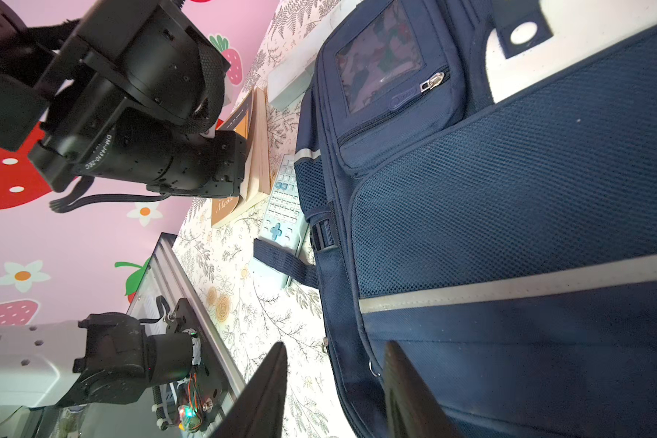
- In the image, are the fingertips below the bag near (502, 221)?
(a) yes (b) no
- a
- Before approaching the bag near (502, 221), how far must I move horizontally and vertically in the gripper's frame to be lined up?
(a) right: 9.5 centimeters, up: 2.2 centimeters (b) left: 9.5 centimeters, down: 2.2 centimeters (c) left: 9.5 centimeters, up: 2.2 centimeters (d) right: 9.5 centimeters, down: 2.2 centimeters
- a
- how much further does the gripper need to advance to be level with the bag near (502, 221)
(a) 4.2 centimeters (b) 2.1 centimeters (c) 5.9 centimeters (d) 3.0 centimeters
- c
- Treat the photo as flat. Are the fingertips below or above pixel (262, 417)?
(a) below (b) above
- b
